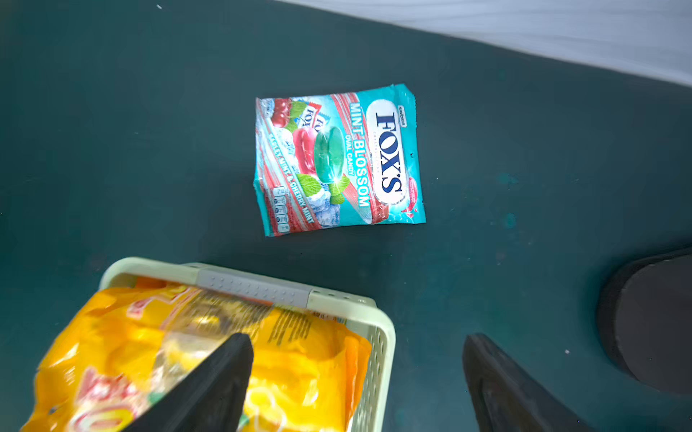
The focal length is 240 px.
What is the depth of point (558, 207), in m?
0.266
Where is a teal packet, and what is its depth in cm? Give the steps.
Position in the image: (337, 171)
Opposite edges: (256, 167), (417, 153)
Apparent size = √((417 - 256)² + (167 - 153)²) = 162 px
Actual size ≈ 17.1 cm
Depth = focal length × actual size / apparent size = 240 × 17.1 / 162 = 25.3 cm
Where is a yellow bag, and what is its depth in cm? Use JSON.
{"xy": [140, 335], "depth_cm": 14.2}
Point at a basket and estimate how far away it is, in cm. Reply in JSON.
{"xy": [368, 321], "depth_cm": 17.1}
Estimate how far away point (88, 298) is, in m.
0.256
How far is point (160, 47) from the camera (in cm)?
28.0
